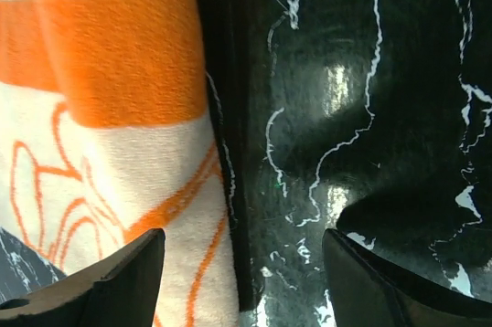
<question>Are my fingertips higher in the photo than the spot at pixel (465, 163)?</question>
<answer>no</answer>
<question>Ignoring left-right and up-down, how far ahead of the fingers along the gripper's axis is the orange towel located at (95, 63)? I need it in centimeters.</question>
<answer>3.6</answer>
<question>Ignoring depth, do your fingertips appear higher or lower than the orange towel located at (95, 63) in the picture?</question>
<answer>lower</answer>
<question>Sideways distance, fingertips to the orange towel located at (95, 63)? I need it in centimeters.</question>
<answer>left: 5.2</answer>
